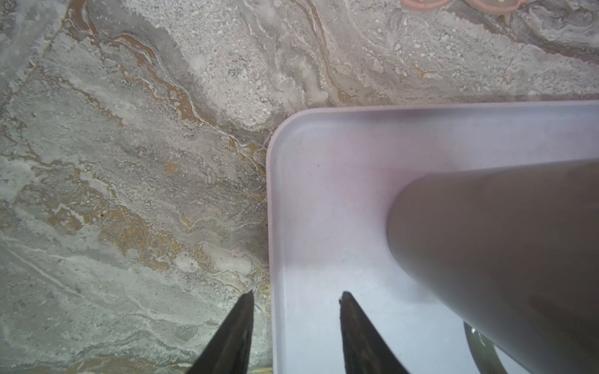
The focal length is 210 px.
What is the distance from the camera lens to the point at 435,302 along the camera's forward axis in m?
0.16

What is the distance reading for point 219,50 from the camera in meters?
0.16

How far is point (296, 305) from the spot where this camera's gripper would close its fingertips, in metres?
0.07

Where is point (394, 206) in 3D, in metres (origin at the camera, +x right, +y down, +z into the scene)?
(0.070, 0.016, 0.151)

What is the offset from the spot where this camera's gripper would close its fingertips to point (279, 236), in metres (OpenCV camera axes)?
(-0.012, -0.015, 0.057)

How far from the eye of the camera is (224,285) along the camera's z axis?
0.15m

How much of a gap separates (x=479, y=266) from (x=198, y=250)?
0.528 feet

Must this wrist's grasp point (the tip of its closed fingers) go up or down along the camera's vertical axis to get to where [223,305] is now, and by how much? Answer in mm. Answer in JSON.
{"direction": "down", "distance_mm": 33}

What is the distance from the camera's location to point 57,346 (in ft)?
0.49

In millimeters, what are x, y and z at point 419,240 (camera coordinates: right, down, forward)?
(68, 30, 117)

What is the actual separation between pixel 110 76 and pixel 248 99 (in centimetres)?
10.2

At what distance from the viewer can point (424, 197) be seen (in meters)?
0.13

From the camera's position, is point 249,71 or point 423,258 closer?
point 423,258

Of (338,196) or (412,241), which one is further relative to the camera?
(338,196)

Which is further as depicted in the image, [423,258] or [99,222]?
[99,222]

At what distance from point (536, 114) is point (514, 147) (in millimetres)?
28

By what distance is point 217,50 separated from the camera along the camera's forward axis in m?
0.16

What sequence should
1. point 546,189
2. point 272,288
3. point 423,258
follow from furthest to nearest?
point 272,288 → point 423,258 → point 546,189

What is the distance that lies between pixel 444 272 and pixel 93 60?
256mm

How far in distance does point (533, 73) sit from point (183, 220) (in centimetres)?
28.9

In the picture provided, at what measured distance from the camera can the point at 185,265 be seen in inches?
6.06

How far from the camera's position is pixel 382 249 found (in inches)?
6.13

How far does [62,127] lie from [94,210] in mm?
61

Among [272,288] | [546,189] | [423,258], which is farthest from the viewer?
[272,288]

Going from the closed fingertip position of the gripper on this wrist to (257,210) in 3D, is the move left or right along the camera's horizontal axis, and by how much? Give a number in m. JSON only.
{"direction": "left", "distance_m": 0.028}

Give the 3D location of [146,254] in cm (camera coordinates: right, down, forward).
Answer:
(-11.0, 4.8, 15.3)

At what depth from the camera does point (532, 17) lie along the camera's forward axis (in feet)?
0.54
